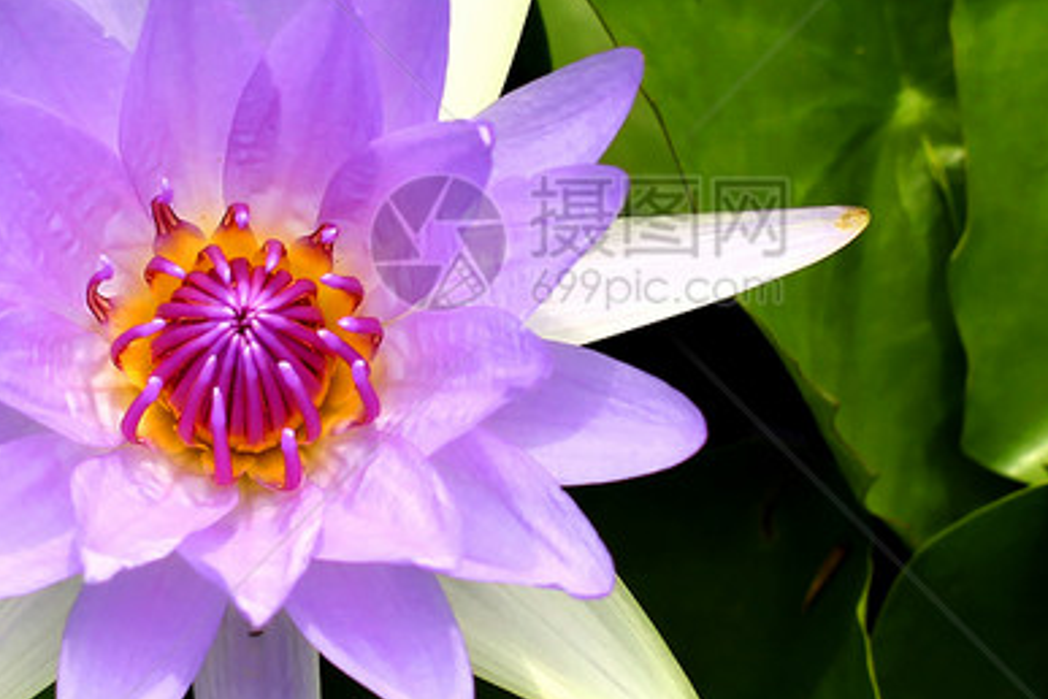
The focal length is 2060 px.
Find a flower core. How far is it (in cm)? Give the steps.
Location: (239, 345)
Endpoints: (104, 264), (372, 421)
Size in the image = √((372 − 104)² + (421 − 264)²) = 311 px
Real size ≈ 3.0 cm
Distance = focal length × real size / size in the image = 2060 × 3.0 / 311 = 19.9 cm
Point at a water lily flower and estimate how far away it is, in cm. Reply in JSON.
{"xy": [226, 337], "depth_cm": 19.7}
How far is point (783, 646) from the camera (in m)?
0.251
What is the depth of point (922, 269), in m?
0.263
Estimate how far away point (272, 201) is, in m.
0.206
